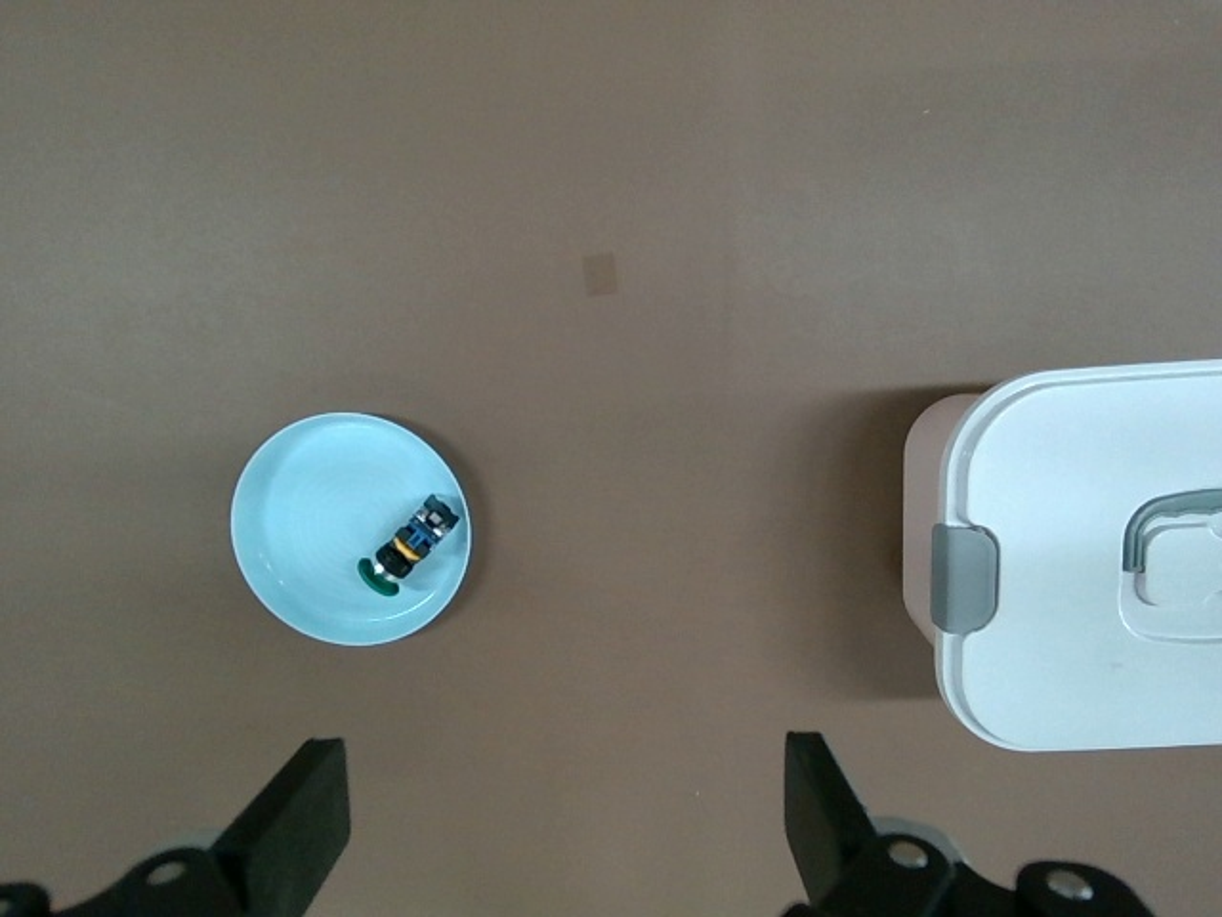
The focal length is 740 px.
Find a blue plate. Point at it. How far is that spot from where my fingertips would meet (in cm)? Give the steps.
Where the fingertips would meet: at (570, 746), depth ~ 16.4 cm
Blue plate: at (329, 488), depth ~ 58.1 cm
Ahead = object depth - fingertip depth = 58.1 - 16.4 = 41.7 cm
Right of the fingertips ~ -21.6 cm
Down from the fingertips ~ -4.6 cm
Straight-line distance = sqrt(ahead**2 + right**2 + down**2) = sqrt(41.7**2 + (-21.6)**2 + (-4.6)**2) = 47.2 cm
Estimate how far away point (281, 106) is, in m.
0.537
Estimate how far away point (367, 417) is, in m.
0.557
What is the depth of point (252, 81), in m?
0.533
